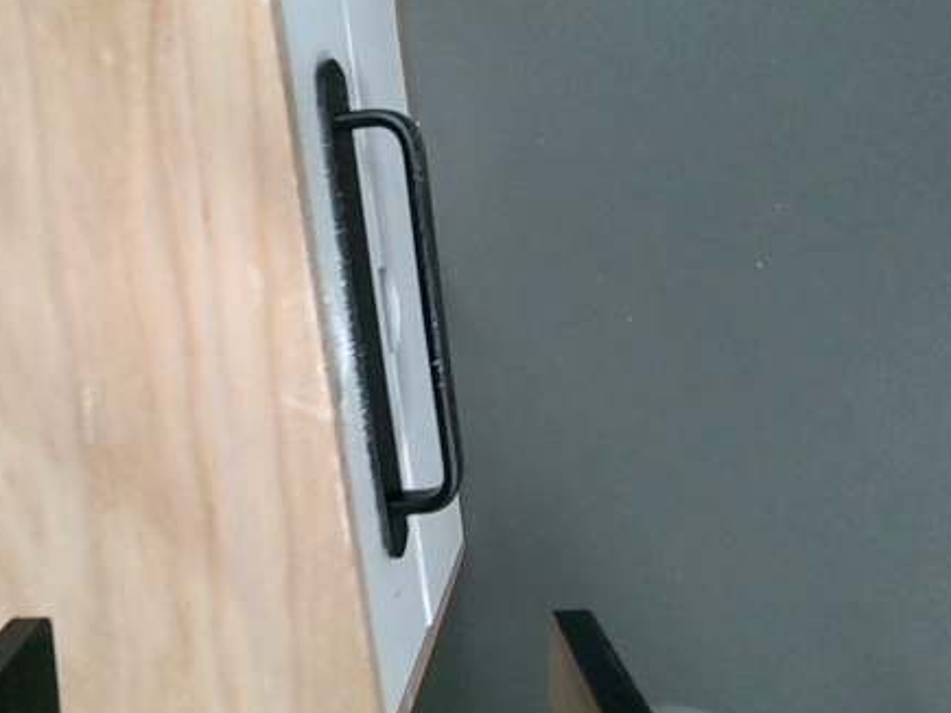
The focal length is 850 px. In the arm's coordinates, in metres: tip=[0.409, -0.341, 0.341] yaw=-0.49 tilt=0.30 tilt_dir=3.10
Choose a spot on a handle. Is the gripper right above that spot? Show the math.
Handle: at (339, 119)
Where the gripper would land: (499, 327)
Error right in the picture ~ -0.043 m
Error up in the picture ~ 0.113 m
Picture right, in the arm's axes = (cos(yaw), sin(yaw)) = (cos(-0.49), sin(-0.49)) = (0.882, -0.471)
Picture up, in the arm's axes = (-sin(yaw), cos(yaw)) = (0.471, 0.882)
Move = error right * picture right + error up * picture up = -0.043 * (0.882, -0.471) + 0.113 * (0.471, 0.882) = (0.015, 0.120) m
New position = tip + move = (0.409, -0.341) + (0.015, 0.120) = (0.424, -0.221) m
Distance to move = sqrt(0.015**2 + 0.120**2) = 0.121 m
Lined up (within 0.02 m)? 0.121 >= 0.02, so no
